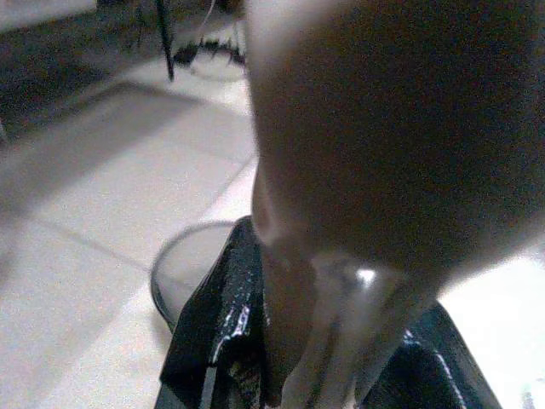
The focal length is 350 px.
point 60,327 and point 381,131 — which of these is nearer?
point 381,131

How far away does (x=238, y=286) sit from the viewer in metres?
0.06

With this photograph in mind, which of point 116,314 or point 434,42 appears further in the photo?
point 116,314

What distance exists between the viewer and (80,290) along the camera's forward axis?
802 millimetres

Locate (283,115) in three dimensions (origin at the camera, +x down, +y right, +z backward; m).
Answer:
(-0.017, 0.002, -0.065)

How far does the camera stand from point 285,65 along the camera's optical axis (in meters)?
0.06

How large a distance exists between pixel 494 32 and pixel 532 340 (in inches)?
38.03

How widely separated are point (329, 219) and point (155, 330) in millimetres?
783

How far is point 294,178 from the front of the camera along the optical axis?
69 mm

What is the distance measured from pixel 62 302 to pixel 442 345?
90.4 centimetres

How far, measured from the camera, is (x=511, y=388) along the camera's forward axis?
0.70m

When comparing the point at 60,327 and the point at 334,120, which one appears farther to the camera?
the point at 60,327

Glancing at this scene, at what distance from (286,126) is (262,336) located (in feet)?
0.13

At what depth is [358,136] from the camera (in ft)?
0.20

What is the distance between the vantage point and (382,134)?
6.0 centimetres

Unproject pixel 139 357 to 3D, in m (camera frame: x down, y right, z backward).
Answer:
(0.315, -0.280, -0.710)

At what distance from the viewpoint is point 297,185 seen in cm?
6.9

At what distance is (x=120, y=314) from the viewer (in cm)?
76.9

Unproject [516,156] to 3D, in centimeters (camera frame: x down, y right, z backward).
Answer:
(-0.9, 4.5, -6.5)
